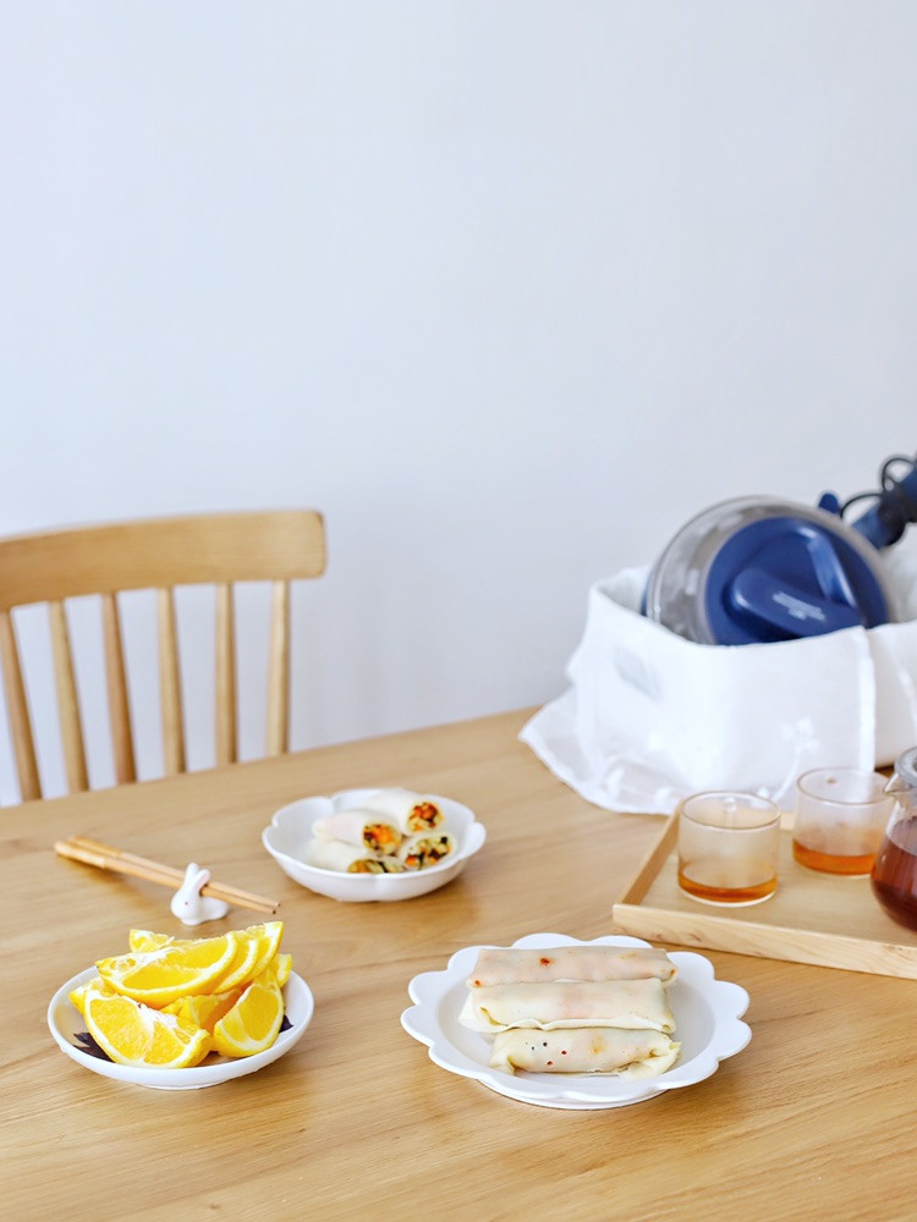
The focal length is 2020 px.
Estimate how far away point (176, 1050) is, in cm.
114.3
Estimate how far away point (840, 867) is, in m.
1.393
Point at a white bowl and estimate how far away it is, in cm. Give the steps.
Pixel: (687, 1002)
Opposite edges: (401, 1024), (751, 1031)
Apparent span = sqrt((751 - 401)^2 + (1031 - 1024)^2) = 350 px
Physical span: about 20.2 cm
Distance from the camera = focal length * physical span / apparent span = 2020 * 20.2 / 350 = 116.6 cm
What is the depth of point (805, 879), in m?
1.390
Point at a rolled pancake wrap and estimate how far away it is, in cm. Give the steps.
Pixel: (569, 1006)
Opposite edges: (461, 1011), (666, 1006)
Apparent span = sqrt((666 - 461)^2 + (1011 - 1006)^2) = 205 px
Physical span: about 11.7 cm
Distance from the camera = focal length * physical span / apparent span = 2020 * 11.7 / 205 = 115.3 cm
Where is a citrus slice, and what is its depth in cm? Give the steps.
Pixel: (170, 969)
Opposite edges: (105, 983), (235, 954)
Apparent span = sqrt((235 - 105)^2 + (983 - 954)^2) = 133 px
Physical span: about 7.7 cm
Distance from the camera = focal length * physical span / apparent span = 2020 * 7.7 / 133 = 116.9 cm
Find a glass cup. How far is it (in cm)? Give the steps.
Pixel: (729, 847)
Opposite edges: (725, 790), (732, 907)
Apparent span = sqrt((732 - 725)^2 + (907 - 790)^2) = 117 px
Physical span: about 7.9 cm
Distance from the camera = focal length * physical span / apparent span = 2020 * 7.9 / 117 = 136.4 cm
